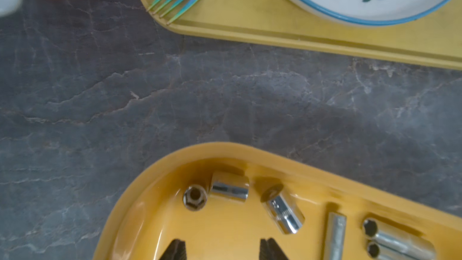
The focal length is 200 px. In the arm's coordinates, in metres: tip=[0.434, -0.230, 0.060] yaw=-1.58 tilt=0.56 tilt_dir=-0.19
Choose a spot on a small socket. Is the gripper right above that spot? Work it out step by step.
Small socket: pixel (195, 198)
Where the gripper would land: (215, 215)
Error right in the image ≈ -0.014 m
Error up in the image ≈ 0.016 m
Image right, in the arm's axes = (cos(yaw), sin(yaw)) = (cos(-1.58), sin(-1.58)) = (-0.009, -1.000)
Image up, in the arm's axes = (-sin(yaw), cos(yaw)) = (1.000, -0.009)
Move = error right · image right + error up · image up = -0.014 · (-0.009, -1.000) + 0.016 · (1.000, -0.009) = (0.016, 0.014) m
New position = tip + move = (0.434, -0.230) + (0.016, 0.014) = (0.450, -0.216) m
Distance to move = √(0.016² + 0.014²) = 0.021 m
Lined up (within 0.02 m)? 0.021 ≥ 0.02, so no
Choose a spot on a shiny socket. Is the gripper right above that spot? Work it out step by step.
Shiny socket: pixel (278, 202)
Where the gripper would land: (215, 215)
Error right in the image ≈ 0.040 m
Error up in the image ≈ 0.011 m
Image right, in the arm's axes = (cos(yaw), sin(yaw)) = (cos(-1.58), sin(-1.58)) = (-0.009, -1.000)
Image up, in the arm's axes = (-sin(yaw), cos(yaw)) = (1.000, -0.009)
Move = error right · image right + error up · image up = 0.040 · (-0.009, -1.000) + 0.011 · (1.000, -0.009) = (0.011, -0.040) m
New position = tip + move = (0.434, -0.230) + (0.011, -0.040) = (0.445, -0.270) m
Distance to move = √(0.011² + (-0.040)²) = 0.041 m
Lined up (within 0.02 m)? 0.041 ≥ 0.02, so no
